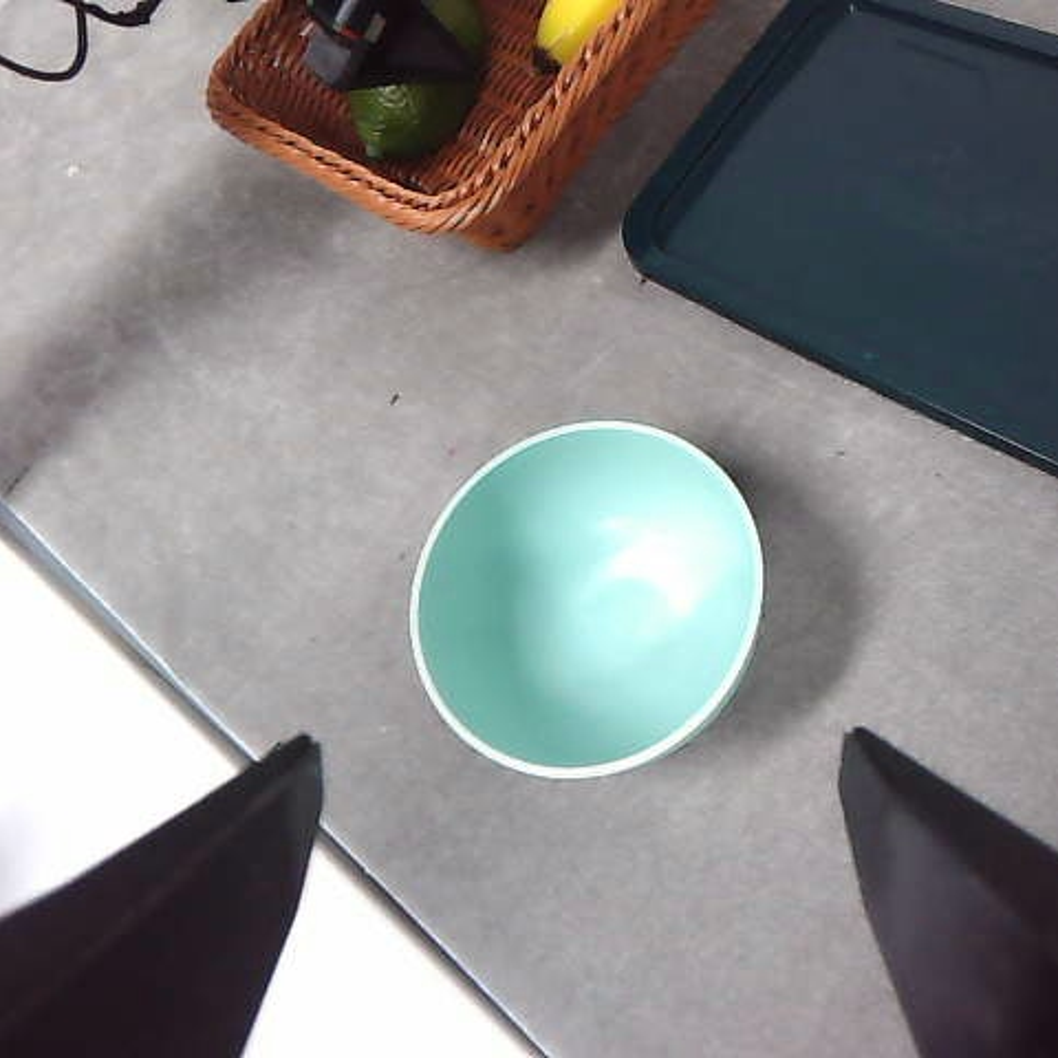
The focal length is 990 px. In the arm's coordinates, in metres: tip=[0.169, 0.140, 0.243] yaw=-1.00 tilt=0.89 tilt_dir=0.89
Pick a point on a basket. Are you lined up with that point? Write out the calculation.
Basket: at (497, 177)
Where the gripper would land if lowered vertically: (832, 922)
Gap right in the image ≈ -0.091 m
Gap up in the image ≈ 0.265 m
Image right, in the arm's axes = (cos(yaw), sin(yaw)) = (cos(-1.00), sin(-1.00)) = (0.540, -0.841)
Image up, in the arm's axes = (-sin(yaw), cos(yaw)) = (0.841, 0.540)
Move = gap right × image right + gap up × image up = -0.091 × (0.540, -0.841) + 0.265 × (0.841, 0.540) = (0.174, 0.220) m
Goal = tip + move = (0.169, 0.140) + (0.174, 0.220) = (0.343, 0.360) m
Distance to move = √(0.174² + 0.220²) = 0.280 m
Lined up (within 0.02 m)? 0.280 ≥ 0.02, so no
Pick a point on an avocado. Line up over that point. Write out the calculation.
Avocado: at (400, 115)
Where the gripper would land if lowered vertically: (832, 922)
Gap right in the image ≈ -0.149 m
Gap up in the image ≈ 0.334 m
Image right, in the arm's axes = (cos(yaw), sin(yaw)) = (cos(-1.00), sin(-1.00)) = (0.540, -0.841)
Image up, in the arm's axes = (-sin(yaw), cos(yaw)) = (0.841, 0.540)
Move = gap right × image right + gap up × image up = -0.149 × (0.540, -0.841) + 0.334 × (0.841, 0.540) = (0.200, 0.306) m
Goal = tip + move = (0.169, 0.140) + (0.200, 0.306) = (0.369, 0.446) m
Distance to move = √(0.200² + 0.306²) = 0.366 m
Lined up before the move (within 0.02 m)? 0.366 ≥ 0.02, so no
